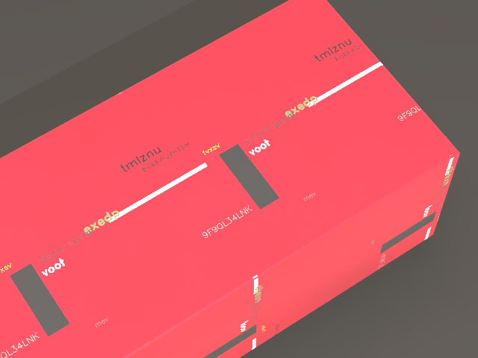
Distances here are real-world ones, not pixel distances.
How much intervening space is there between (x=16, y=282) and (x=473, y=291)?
0.596ft

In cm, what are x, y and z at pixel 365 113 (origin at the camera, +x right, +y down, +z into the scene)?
(4.5, -2.3, 42.9)

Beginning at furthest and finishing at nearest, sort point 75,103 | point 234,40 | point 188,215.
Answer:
point 75,103 → point 234,40 → point 188,215

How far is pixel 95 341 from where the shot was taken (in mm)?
388

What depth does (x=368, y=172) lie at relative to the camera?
0.418 metres

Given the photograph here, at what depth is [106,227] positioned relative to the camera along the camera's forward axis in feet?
1.337

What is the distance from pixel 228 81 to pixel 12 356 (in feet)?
0.415

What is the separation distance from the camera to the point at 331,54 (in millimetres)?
441

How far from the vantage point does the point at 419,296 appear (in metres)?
0.469

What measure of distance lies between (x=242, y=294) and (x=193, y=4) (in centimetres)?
17.9

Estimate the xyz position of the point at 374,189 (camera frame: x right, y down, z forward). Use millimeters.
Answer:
(47, 4, 415)

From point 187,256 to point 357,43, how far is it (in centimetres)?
10.7

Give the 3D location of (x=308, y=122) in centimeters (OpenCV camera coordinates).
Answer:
(2.5, -2.0, 42.7)

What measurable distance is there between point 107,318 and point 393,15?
217mm

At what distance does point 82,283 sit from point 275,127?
89mm

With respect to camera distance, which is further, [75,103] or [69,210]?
[75,103]

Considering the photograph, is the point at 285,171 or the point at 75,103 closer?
the point at 285,171

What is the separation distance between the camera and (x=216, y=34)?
529 millimetres

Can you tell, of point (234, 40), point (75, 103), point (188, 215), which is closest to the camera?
point (188, 215)

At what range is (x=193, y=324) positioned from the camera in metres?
0.398

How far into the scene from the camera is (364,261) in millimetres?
455

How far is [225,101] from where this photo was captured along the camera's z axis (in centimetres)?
43.2
